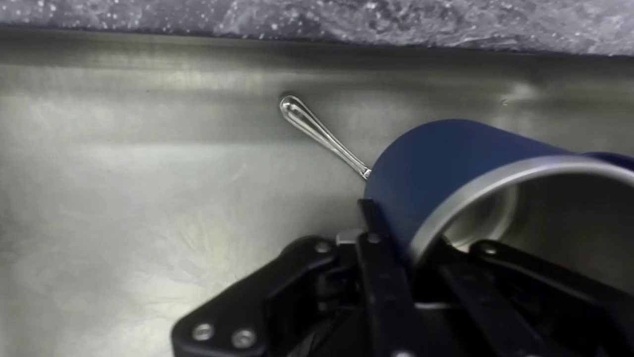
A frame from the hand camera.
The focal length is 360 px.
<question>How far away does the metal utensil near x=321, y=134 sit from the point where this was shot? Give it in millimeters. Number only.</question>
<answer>325</answer>
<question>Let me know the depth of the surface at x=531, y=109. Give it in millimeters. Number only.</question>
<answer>350</answer>
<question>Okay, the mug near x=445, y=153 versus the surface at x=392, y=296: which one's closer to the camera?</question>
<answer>surface at x=392, y=296</answer>
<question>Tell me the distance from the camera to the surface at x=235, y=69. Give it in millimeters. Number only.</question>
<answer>298</answer>
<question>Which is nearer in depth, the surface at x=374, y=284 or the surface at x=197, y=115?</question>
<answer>surface at x=374, y=284</answer>
